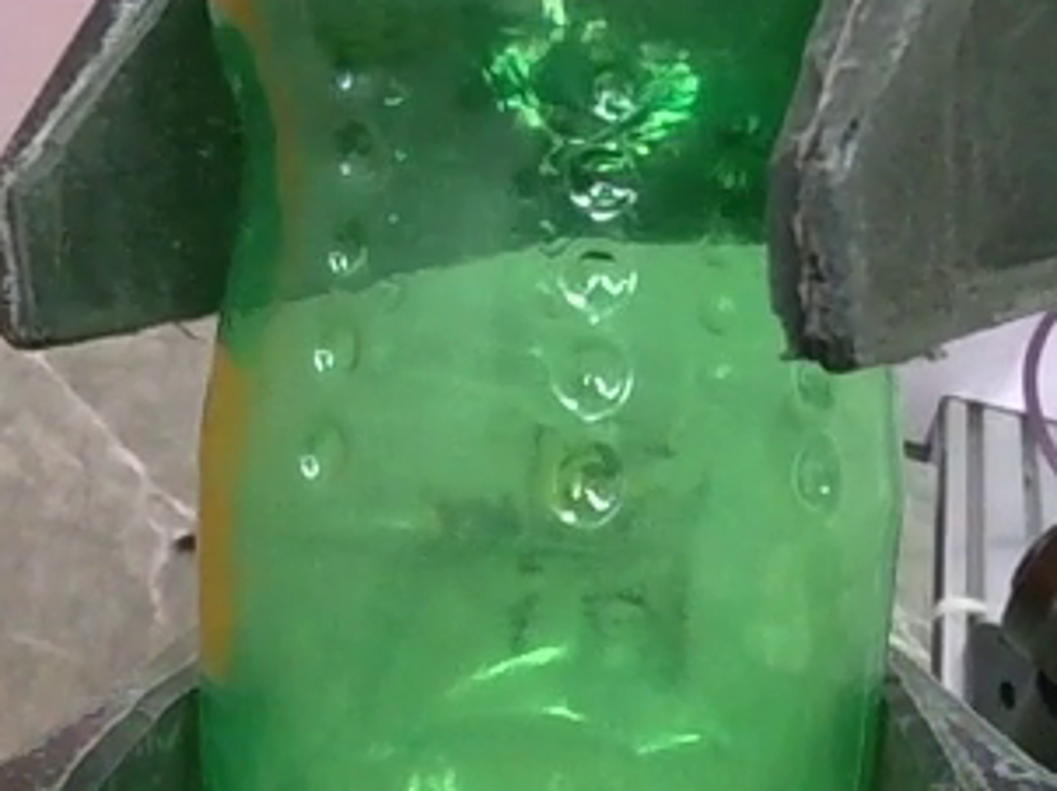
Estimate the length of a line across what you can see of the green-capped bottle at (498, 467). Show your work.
Physical size ≈ 5.5 cm
Edges: (203, 446), (897, 496)
Size in the image = √((897 - 203)² + (496 - 446)²) = 696 px
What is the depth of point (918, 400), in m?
0.823
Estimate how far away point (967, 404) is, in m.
0.820
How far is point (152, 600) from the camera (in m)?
0.597
